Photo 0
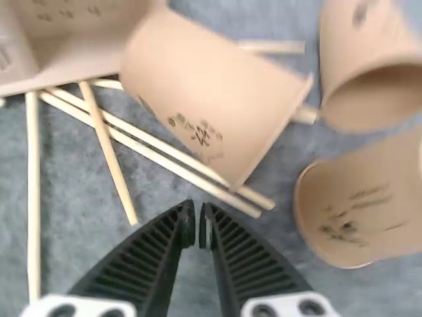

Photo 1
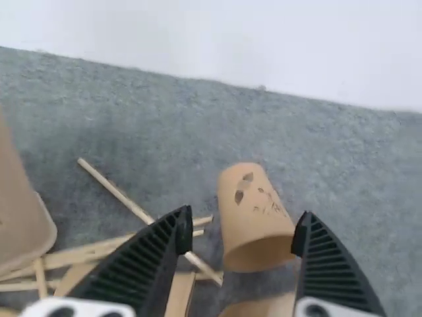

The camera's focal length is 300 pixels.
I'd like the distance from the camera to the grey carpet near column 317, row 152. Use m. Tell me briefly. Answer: Close to 0.385m.
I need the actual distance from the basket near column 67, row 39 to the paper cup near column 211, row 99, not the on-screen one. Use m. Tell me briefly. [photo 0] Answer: ~0.105m
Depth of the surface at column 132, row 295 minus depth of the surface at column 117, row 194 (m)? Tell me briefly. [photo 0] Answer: Something like -0.093m.
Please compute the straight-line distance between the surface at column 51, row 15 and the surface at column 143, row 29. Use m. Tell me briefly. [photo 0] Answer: The distance is about 0.050m.
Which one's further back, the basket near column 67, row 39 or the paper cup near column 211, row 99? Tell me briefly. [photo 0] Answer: The basket is deeper.
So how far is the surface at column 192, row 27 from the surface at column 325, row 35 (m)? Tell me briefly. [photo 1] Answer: About 0.192m, straight-line.
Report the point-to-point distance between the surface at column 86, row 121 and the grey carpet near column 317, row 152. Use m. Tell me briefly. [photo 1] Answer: Roughly 0.286m in a straight line.
